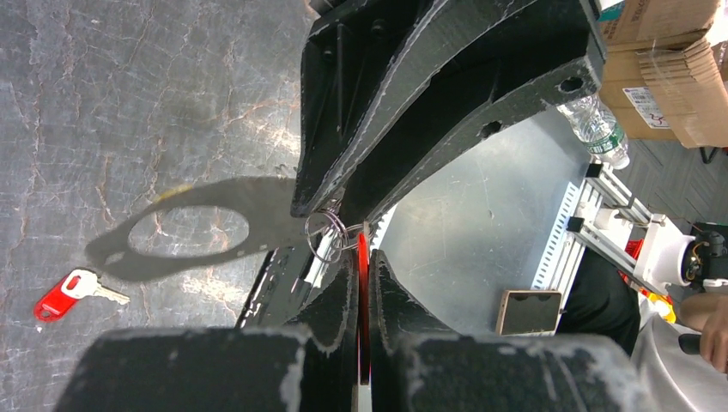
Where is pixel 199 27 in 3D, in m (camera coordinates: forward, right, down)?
(0.352, -0.163, -0.173)

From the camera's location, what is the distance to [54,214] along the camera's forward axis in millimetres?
313

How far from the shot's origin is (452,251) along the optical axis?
0.554 meters

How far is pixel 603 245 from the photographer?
2.414 ft

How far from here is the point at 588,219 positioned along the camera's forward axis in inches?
28.55

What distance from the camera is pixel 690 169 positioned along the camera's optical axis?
2.732 meters

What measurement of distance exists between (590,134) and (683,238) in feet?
1.244

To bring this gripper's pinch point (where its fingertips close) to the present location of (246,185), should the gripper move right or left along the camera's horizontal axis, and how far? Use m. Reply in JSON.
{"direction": "left", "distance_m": 0.128}

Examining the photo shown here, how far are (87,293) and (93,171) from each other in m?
0.110

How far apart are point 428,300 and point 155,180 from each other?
1.253 ft

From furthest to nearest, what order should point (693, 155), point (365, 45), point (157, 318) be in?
1. point (693, 155)
2. point (157, 318)
3. point (365, 45)

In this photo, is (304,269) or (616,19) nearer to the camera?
(304,269)

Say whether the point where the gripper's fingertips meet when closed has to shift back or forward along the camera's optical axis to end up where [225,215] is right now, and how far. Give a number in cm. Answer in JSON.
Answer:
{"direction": "forward", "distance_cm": 23.6}

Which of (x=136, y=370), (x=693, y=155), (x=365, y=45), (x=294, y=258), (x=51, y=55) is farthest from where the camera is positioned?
(x=693, y=155)

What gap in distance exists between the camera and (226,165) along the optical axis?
0.380 metres

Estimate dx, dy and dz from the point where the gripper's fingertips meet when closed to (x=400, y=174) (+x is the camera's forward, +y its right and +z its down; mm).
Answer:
(6, 15, -32)

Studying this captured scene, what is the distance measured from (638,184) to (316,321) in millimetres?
2891

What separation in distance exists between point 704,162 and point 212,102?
3703mm

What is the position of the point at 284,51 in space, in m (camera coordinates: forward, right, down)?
(0.396, -0.092, -0.167)

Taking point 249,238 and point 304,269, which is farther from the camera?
point 304,269

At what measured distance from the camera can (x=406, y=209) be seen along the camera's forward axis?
50.1cm

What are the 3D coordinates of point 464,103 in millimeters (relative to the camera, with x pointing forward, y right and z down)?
(145, 37, -41)

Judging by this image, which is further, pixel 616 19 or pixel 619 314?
pixel 619 314

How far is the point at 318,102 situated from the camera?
0.161 meters

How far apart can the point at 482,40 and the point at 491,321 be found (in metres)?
0.570

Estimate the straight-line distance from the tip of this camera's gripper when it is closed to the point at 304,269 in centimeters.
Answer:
30.2

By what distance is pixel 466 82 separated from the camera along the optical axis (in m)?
0.146
